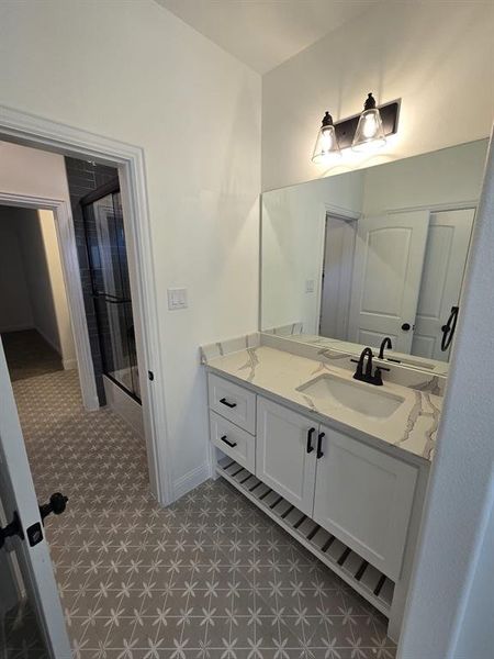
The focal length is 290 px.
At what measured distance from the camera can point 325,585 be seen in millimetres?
1377

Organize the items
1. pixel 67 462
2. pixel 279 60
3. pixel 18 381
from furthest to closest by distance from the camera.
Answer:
pixel 18 381, pixel 67 462, pixel 279 60

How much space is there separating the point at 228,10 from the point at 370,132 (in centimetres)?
85

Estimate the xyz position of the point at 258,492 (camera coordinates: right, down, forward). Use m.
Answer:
(0.07, 0.99, 1.76)

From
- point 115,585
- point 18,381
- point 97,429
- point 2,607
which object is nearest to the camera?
point 2,607

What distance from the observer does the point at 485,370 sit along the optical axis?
0.50 metres

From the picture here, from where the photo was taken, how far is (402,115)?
1.27 metres

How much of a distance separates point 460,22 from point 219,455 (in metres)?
2.45

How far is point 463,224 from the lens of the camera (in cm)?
128

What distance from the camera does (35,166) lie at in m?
2.38

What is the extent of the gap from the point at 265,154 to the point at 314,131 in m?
0.37

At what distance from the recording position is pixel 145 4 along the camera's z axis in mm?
1271

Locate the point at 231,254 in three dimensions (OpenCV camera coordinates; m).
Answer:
(-0.10, -0.48, 1.85)

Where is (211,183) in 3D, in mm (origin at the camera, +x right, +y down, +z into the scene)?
(-205, -838, 1666)

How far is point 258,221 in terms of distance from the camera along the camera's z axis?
1962 millimetres

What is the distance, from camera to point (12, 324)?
618cm

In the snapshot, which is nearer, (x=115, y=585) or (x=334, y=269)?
(x=115, y=585)

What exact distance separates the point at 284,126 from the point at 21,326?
697 centimetres

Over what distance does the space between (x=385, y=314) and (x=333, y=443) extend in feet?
2.62

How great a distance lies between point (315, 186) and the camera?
1743 millimetres

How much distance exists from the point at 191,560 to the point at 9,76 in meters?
2.19

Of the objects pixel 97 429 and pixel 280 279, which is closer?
pixel 280 279
